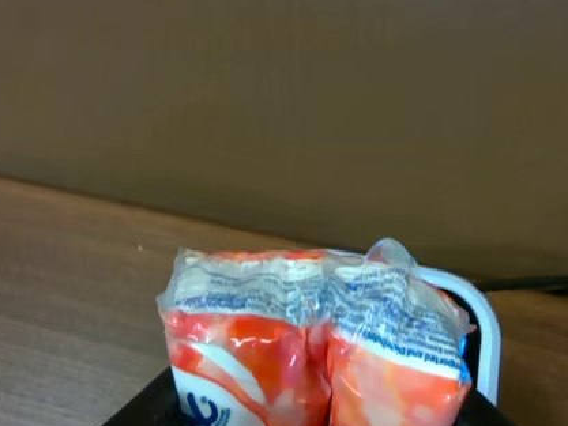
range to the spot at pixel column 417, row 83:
8.0 inches
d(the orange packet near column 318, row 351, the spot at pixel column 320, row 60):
6.7 inches
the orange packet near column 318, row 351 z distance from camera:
2.8 inches
